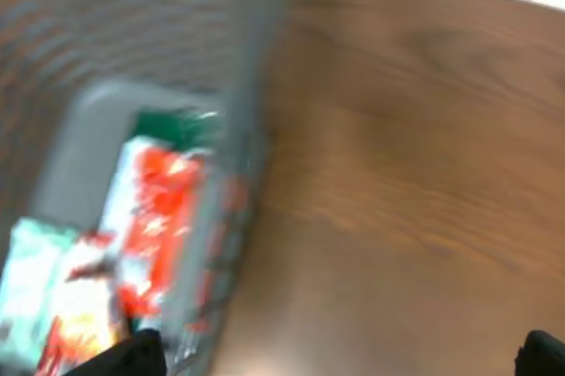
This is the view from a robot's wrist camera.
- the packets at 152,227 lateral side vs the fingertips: left
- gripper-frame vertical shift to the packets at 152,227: 5.7 inches down
